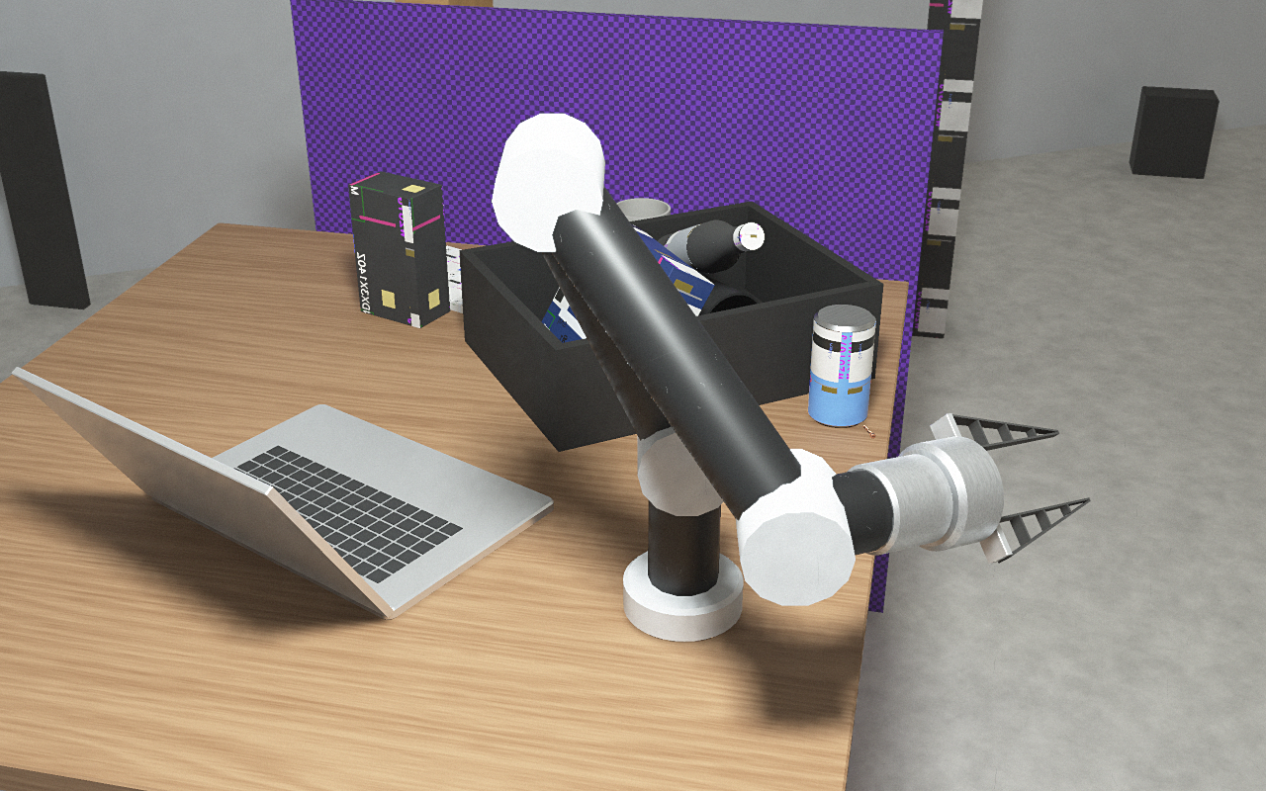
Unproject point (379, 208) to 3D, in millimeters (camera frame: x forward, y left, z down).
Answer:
(1702, 309, -229)

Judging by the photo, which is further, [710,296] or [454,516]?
[710,296]

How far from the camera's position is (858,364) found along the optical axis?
1.49 meters

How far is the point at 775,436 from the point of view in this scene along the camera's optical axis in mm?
1005

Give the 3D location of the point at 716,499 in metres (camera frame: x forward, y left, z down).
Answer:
(1.132, -0.068, 0.085)

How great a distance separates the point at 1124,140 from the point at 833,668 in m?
4.32

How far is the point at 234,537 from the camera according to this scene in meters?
1.31

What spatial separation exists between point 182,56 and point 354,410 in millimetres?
2556

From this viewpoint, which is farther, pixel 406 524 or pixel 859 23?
pixel 859 23

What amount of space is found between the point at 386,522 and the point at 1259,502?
2173 millimetres

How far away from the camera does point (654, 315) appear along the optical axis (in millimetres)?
1004

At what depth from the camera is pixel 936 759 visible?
220.7 cm

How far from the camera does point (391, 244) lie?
1717 mm

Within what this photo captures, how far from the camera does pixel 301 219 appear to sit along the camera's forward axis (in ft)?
13.37

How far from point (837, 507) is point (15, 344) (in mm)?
3084

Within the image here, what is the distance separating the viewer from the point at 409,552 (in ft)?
4.23

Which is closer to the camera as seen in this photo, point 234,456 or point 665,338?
point 665,338
